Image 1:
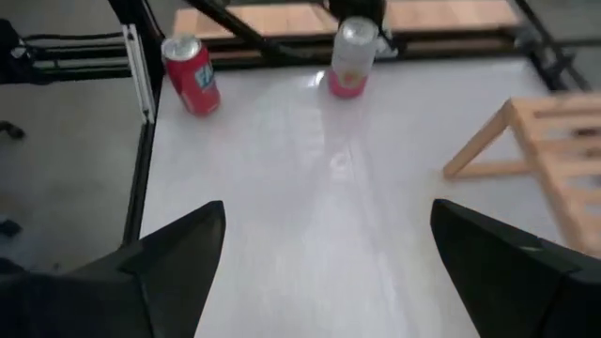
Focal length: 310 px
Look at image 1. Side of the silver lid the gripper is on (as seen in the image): right
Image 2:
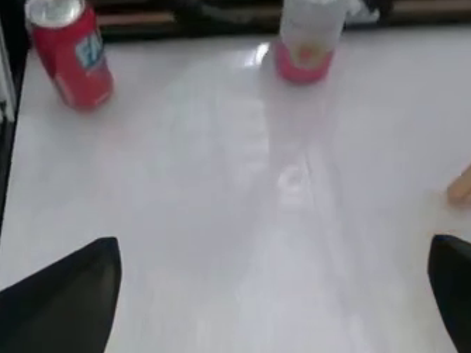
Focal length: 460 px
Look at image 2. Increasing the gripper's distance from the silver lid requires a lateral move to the right.
